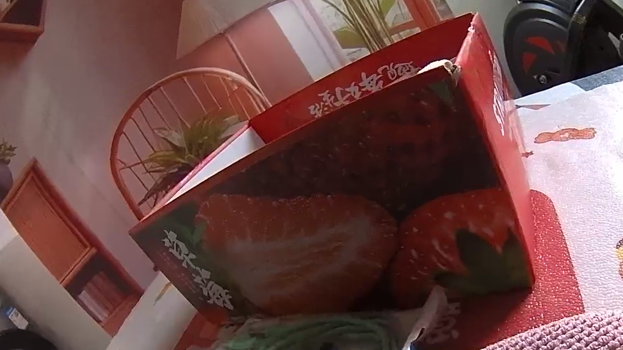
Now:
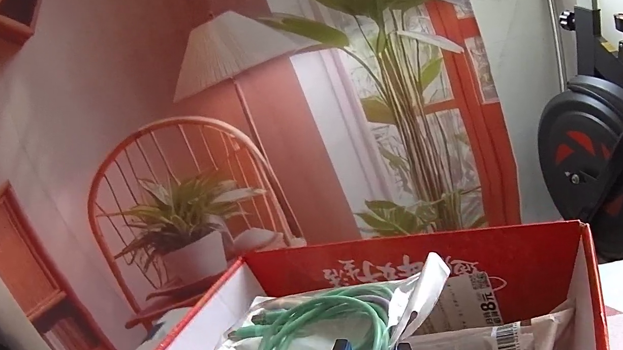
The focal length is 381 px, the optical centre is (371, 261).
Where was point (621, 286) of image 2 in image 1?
[554, 94]
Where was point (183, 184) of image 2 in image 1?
[192, 126]
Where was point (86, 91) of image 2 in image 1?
[98, 66]
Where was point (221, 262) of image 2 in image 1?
hidden
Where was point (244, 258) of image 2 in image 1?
[250, 123]
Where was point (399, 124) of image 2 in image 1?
[370, 46]
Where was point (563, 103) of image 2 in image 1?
[518, 15]
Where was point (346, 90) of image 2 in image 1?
[320, 26]
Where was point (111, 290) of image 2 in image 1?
hidden
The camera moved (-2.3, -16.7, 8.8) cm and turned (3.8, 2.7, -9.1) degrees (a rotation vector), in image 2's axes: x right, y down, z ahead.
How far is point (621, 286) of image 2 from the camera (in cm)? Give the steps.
In image 1: (554, 94)
Lens distortion: too large to triangulate
Depth by eye ≈ 32.5 cm
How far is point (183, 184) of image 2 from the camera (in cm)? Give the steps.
In image 1: (192, 126)
Lens distortion: too large to triangulate
Depth by eye ≈ 65.7 cm
